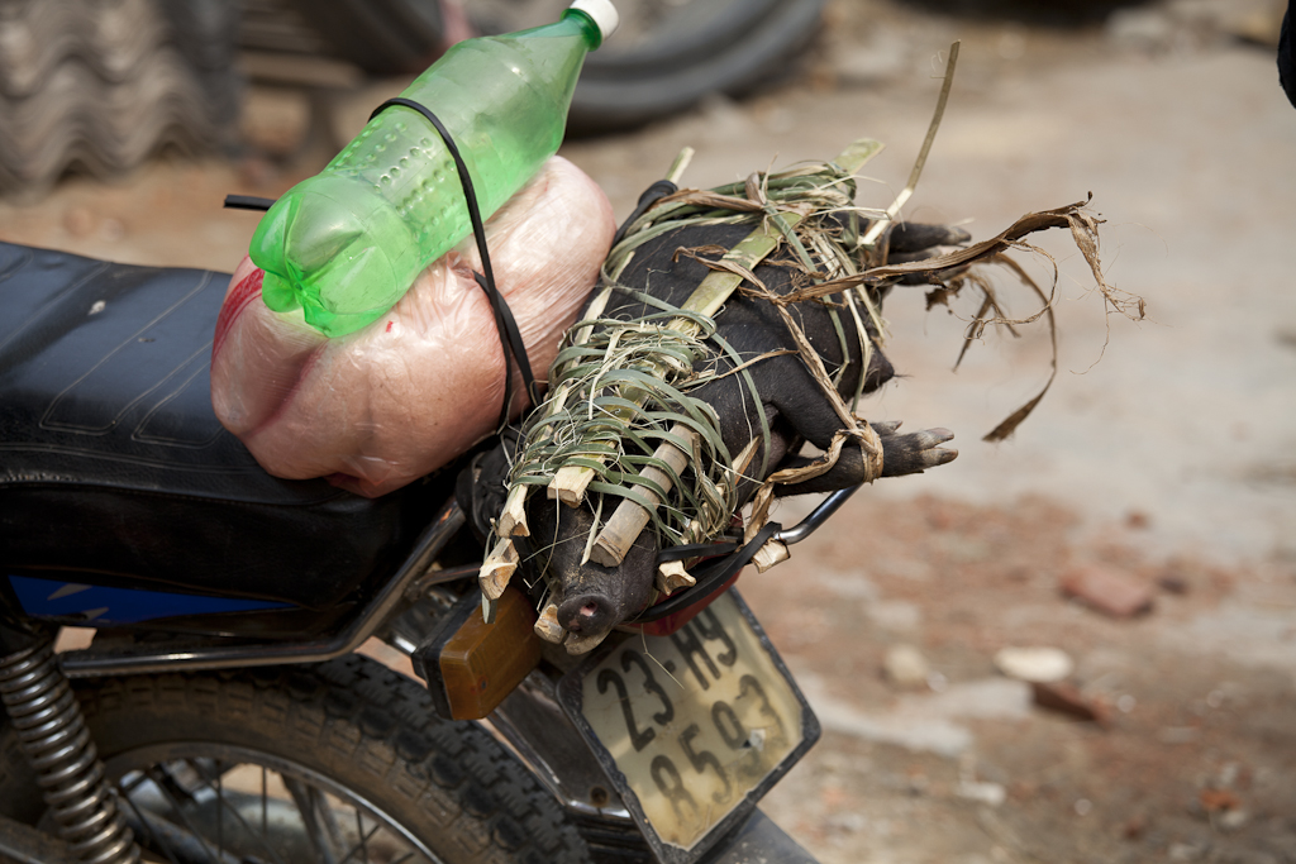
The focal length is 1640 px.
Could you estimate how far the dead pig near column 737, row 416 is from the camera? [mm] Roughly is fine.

1072 mm.

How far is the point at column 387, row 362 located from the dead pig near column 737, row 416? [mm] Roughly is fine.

233 mm.

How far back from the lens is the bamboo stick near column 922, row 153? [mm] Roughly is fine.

1229 mm.

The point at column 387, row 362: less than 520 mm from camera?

No.

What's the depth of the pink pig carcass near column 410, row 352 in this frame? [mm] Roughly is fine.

1090 mm.

